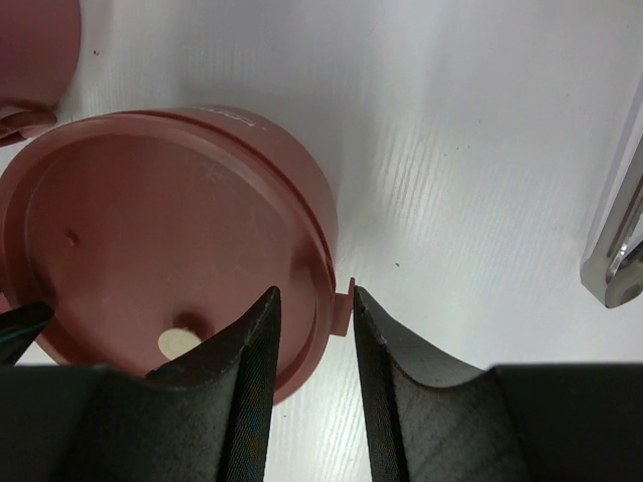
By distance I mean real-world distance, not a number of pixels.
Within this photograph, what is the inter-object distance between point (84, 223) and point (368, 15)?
6.81 inches

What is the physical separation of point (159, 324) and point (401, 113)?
6.66 inches

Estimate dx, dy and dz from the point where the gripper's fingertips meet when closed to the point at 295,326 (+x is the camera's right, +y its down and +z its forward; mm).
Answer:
(-8, 15, 15)

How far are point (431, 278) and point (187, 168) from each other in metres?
0.18

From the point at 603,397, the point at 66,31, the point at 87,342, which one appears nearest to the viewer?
the point at 603,397

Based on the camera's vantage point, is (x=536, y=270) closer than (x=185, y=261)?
No

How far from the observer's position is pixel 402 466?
69 millimetres

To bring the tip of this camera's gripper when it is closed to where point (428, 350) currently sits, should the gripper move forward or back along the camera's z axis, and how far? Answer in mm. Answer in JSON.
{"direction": "back", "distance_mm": 61}

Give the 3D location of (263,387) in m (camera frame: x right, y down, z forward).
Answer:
(-0.015, 0.038, 0.102)

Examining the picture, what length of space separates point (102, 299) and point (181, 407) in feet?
0.48

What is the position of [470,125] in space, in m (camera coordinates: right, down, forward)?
(0.087, -0.067, 0.224)

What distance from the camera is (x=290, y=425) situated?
0.32 m

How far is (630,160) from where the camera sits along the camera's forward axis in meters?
0.22

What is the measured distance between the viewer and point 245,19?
21.3 centimetres

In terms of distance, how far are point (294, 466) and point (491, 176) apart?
28.8cm

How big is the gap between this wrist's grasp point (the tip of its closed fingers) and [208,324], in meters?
0.05

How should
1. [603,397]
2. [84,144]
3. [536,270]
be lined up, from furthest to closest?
1. [536,270]
2. [84,144]
3. [603,397]

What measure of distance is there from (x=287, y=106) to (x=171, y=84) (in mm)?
70

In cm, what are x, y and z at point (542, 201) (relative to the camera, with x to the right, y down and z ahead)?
(13.5, -2.5, 23.7)

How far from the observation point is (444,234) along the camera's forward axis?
250mm

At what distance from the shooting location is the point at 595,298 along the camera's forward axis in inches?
10.15

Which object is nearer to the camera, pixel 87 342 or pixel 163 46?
pixel 87 342

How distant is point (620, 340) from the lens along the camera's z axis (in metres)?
0.27

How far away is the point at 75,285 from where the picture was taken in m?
0.17

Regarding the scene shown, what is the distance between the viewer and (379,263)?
26.1cm

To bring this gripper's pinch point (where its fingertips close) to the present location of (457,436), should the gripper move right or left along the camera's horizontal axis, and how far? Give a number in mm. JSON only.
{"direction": "right", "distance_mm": 18}

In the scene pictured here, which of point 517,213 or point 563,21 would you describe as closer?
point 563,21
